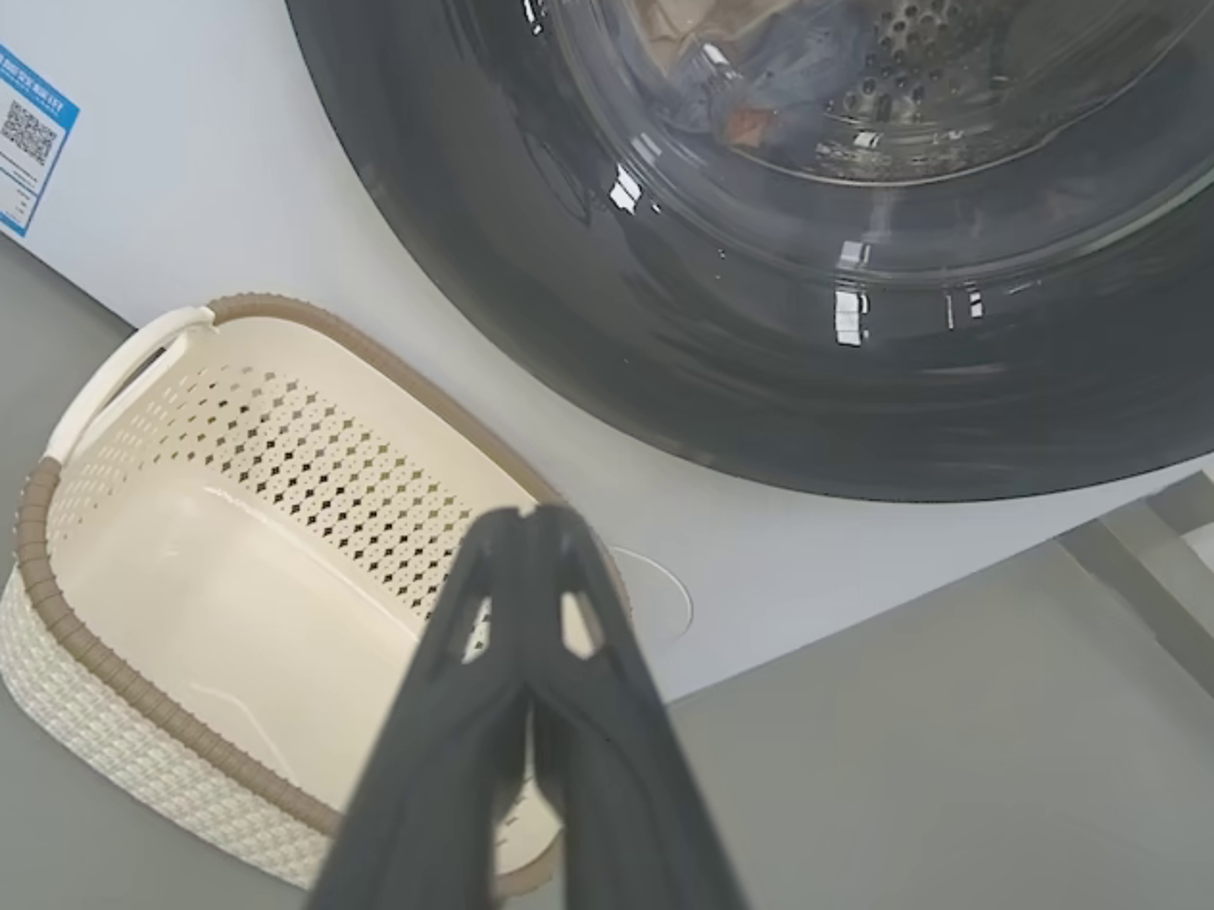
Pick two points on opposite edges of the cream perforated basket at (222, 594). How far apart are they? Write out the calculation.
Real span ≈ 22.8 cm
Opposite edges: (106, 776), (379, 349)
Span in the image = √((379 - 106)² + (776 - 349)²) = 507 px
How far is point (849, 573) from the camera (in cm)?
52.1
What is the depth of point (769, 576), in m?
0.538
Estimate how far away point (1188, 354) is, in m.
0.351
